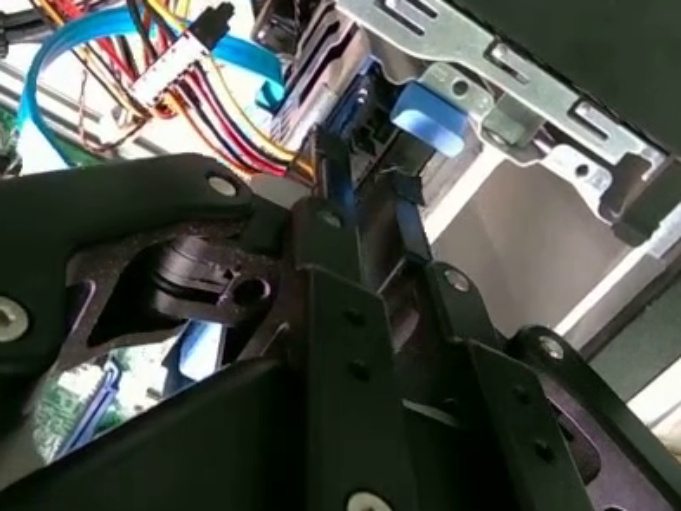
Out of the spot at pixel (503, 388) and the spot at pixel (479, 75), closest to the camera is the spot at pixel (503, 388).
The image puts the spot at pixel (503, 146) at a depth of 163 millimetres.
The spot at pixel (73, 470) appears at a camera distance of 63 millimetres.
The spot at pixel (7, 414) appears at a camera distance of 68 millimetres.
